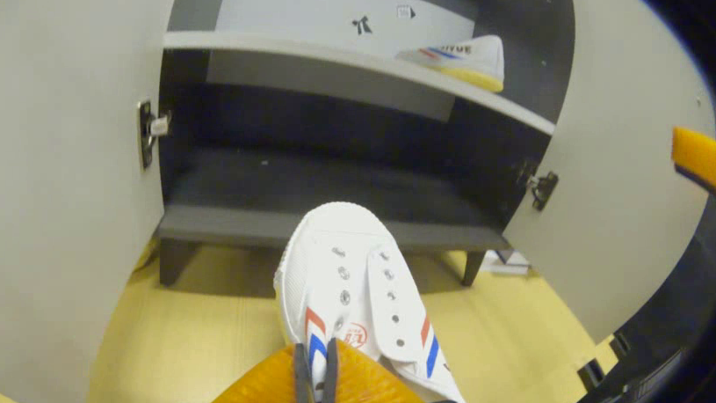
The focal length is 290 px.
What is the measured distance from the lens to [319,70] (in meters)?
0.443

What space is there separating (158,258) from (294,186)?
25.3cm

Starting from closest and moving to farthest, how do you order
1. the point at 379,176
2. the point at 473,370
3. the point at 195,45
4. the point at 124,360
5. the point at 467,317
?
the point at 195,45 → the point at 124,360 → the point at 473,370 → the point at 467,317 → the point at 379,176

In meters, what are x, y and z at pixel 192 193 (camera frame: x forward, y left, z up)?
(0.316, 0.211, 0.013)

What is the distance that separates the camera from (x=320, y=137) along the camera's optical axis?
52.1 centimetres

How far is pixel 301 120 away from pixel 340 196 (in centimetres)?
19.6

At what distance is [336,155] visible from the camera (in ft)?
1.801

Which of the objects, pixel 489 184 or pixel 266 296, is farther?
pixel 489 184

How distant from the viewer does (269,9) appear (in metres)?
0.337

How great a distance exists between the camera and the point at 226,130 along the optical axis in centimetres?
45.5

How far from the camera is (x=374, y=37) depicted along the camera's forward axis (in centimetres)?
41.8

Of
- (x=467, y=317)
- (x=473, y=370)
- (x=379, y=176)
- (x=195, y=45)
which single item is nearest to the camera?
(x=195, y=45)

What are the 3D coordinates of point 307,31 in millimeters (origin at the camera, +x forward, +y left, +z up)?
(382, 70, 322)

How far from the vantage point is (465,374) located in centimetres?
30.3

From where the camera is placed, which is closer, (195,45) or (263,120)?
(195,45)

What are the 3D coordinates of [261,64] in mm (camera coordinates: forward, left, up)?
(406, 155, 267)

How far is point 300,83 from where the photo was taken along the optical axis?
17.66 inches

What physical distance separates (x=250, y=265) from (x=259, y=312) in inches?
3.86

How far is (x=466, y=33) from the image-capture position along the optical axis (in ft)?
1.464

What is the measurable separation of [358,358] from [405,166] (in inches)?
20.82

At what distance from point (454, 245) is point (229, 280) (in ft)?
1.064

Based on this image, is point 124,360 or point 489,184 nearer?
point 124,360

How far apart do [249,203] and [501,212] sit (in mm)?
402
